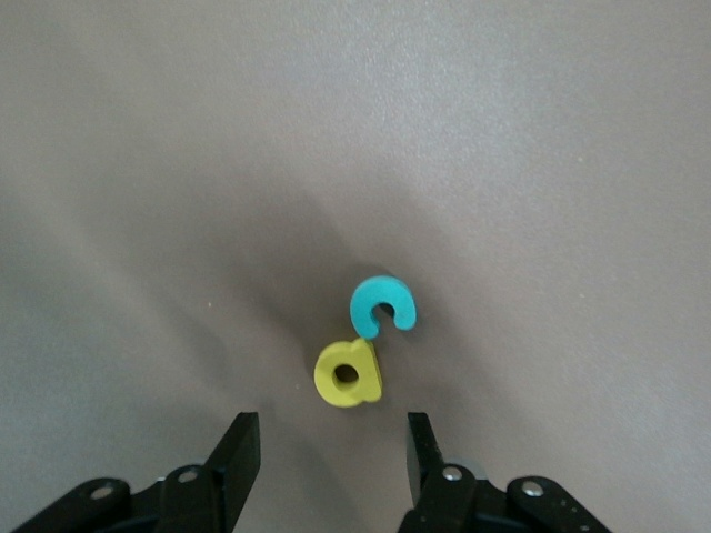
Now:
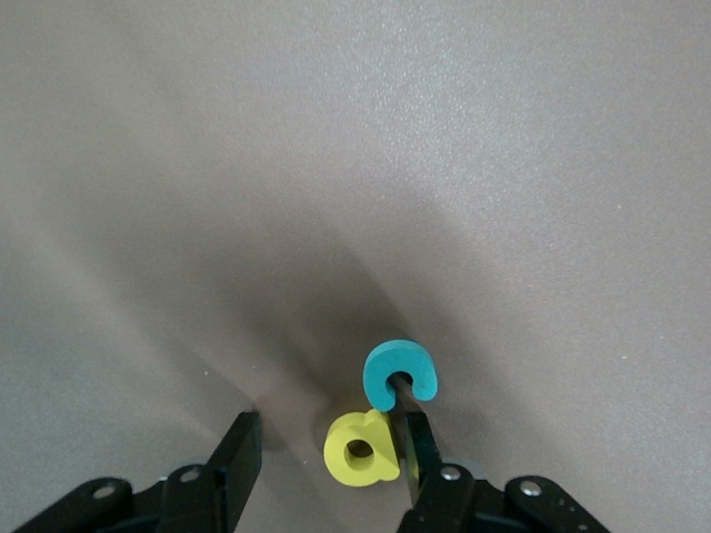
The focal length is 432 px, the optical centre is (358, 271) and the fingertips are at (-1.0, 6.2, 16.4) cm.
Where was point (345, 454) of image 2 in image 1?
[333, 377]
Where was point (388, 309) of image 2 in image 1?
[369, 256]
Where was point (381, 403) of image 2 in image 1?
[366, 332]
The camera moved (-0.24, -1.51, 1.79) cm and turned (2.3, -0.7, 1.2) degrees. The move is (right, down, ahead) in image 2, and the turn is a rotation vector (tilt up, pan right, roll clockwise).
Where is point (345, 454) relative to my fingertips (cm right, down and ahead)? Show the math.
In image 1: (333, 377)
Lens distortion: small
Without the rotation = (333, 377) rotated by (-2.3, 0.7, -1.2) degrees = (340, 396)
Shift in y = 396 − 454 = -58 px
Pixels from centre = 396 − 271 = 125 px
Depth = (focal length × move down − pixels from centre × move ahead) ÷ shift = (432 × (-1.51) − 125 × 1.79) ÷ (-58) = (-652.32 − 223.75) ÷ (-58) = -876.07 ÷ (-58) = 15.1 cm
Right of the camera = (x − centre x) × depth ÷ focal length = (345 − 358) × 15.1 ÷ 432 = -0.5 cm
Down from the camera = (y − centre y) × depth ÷ focal length = (454 − 271) × 15.1 ÷ 432 = 6.4 cm
Offset = (right, down, depth) − fingertips = (-0.5, 6.4, 15.1) − (-1.0, 6.2, 16.4) = (0.5, 0.2, -1.3) cm
Would closing now pinch that exact spot? yes
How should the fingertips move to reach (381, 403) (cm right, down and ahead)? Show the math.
In image 1: (366, 332)
Lens distortion: small
Without the rotation = (366, 332) rotated by (-2.3, 0.7, -1.2) degrees = (373, 350)
Shift in y = 350 − 403 = -53 px
Pixels from centre = 350 − 271 = 79 px
Depth = (focal length × move down − pixels from centre × move ahead) ÷ shift = (432 × (-1.51) − 79 × 1.79) ÷ (-53) = (-652.32 − 141.41) ÷ (-53) = -793.73 ÷ (-53) = 15.0 cm
Right of the camera = (x − centre x) × depth ÷ focal length = (381 − 358) × 15.0 ÷ 432 = 0.8 cm
Down from the camera = (y − centre y) × depth ÷ focal length = (403 − 271) × 15.0 ÷ 432 = 4.6 cm
Offset = (right, down, depth) − fingertips = (0.8, 4.6, 15.0) − (-1.0, 6.2, 16.4) = (1.8, -1.6, -1.4) cm
Would closing now pinch that exact spot? maybe
